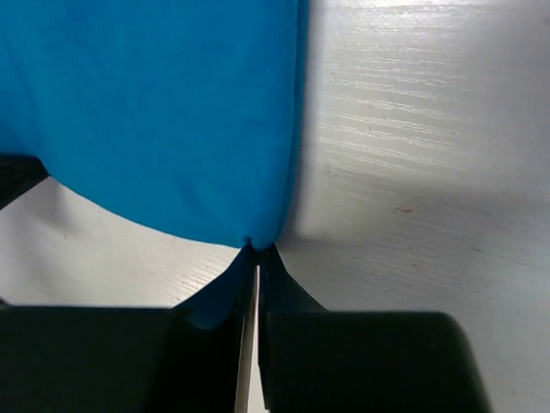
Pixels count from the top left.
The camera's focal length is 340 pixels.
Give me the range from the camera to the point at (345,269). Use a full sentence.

The camera sees the point at (345,269) at a depth of 134 millimetres.

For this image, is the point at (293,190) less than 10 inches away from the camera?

Yes

